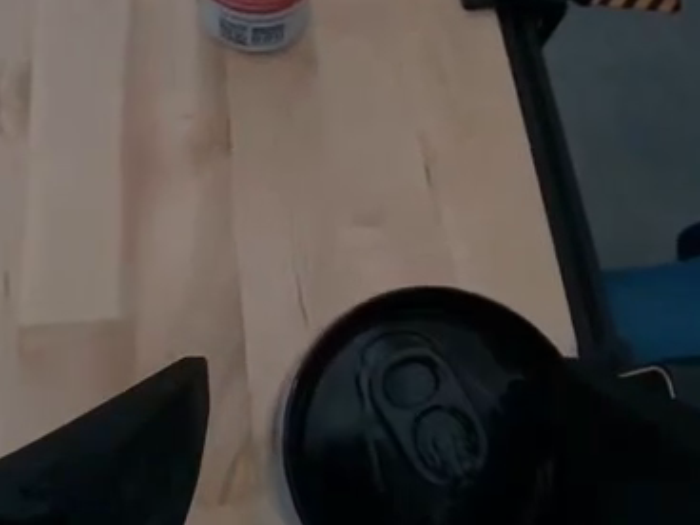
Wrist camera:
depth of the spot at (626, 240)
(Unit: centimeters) about 127.5 cm
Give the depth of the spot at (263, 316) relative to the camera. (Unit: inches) about 10.4 in
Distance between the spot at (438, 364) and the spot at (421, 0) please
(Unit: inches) about 11.2 in
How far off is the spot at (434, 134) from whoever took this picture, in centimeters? about 31.2 cm
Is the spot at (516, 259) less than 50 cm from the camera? yes
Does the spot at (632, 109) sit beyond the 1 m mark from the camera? yes
